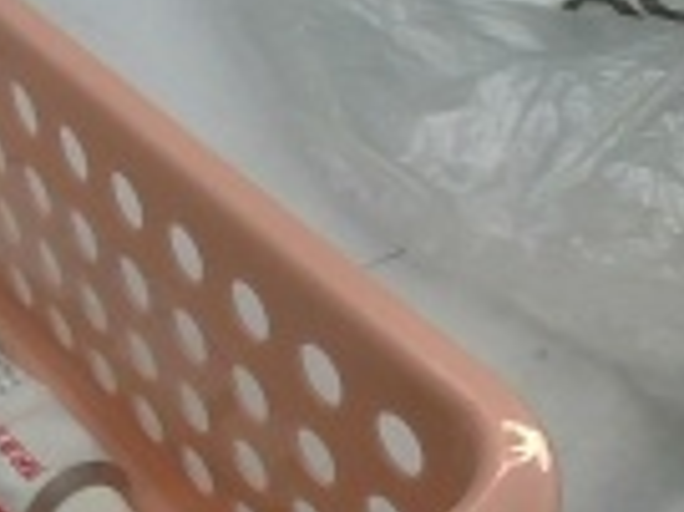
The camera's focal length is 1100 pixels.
How much further from the lens than the point at (625, 428) is the point at (595, 185)? Round it.
Answer:
6 cm
Tell me the distance from the viewpoint to the bag @ (651, 114). Round it.
Answer:
31 cm
Looking at this photo, what's the depth of the point at (83, 479)? Round it.
Answer:
19 cm
I'm trying to figure out if the point at (245, 124) or the point at (347, 392) is closer to the camera. Which?
Answer:
The point at (347, 392)
Checking: how far is the point at (661, 433) from my camera right now? Round it.
Answer:
22 cm
How much distance separates the camera from the point at (230, 382)? Round it.
Answer:
16 cm
